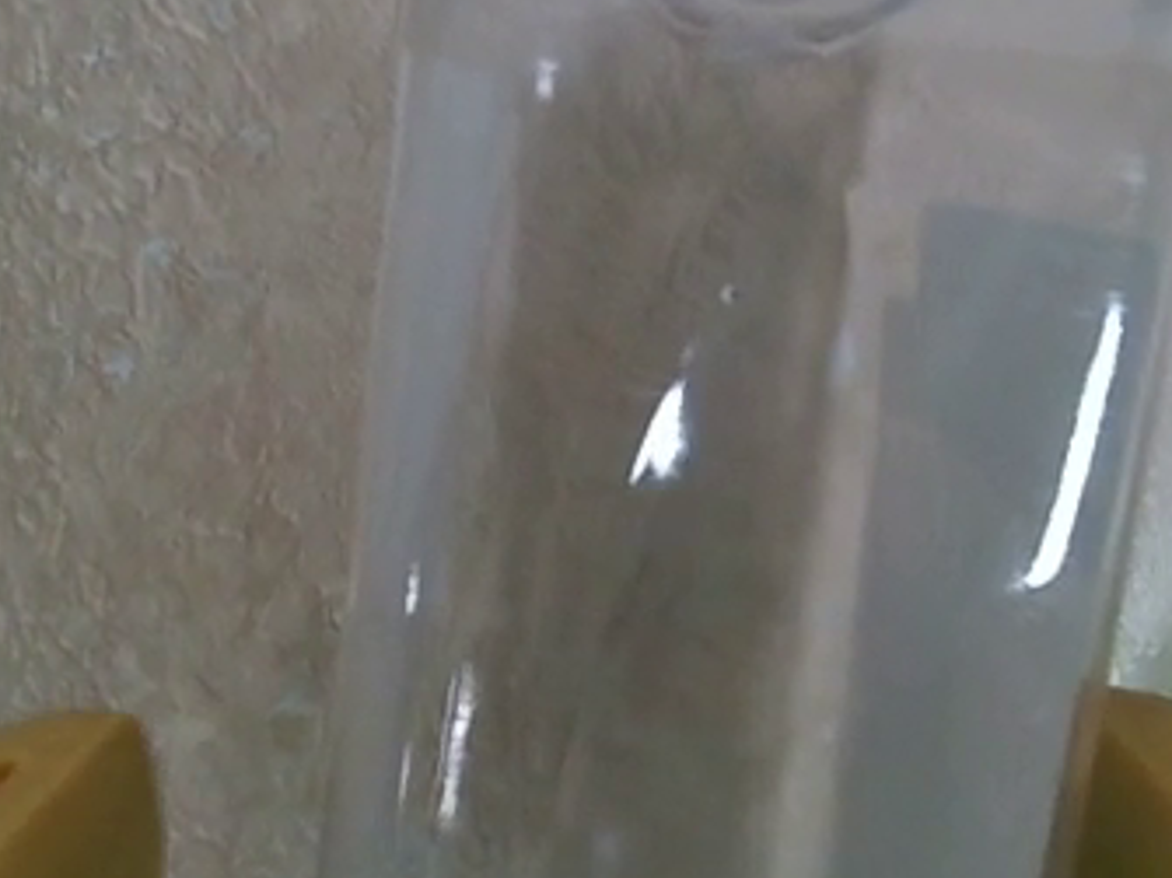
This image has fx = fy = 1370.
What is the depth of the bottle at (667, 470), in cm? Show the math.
Physical size ≈ 7.2 cm
Endpoints: (369, 438), (1124, 519)
Apparent size = √((1124 − 369)² + (519 − 438)²) = 759 px
Depth = focal length × physical size ÷ apparent size = 1370 × 7.2 ÷ 759 = 13.0 cm
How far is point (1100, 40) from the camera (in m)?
0.13
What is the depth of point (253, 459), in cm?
13.1
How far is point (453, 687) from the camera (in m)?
0.13
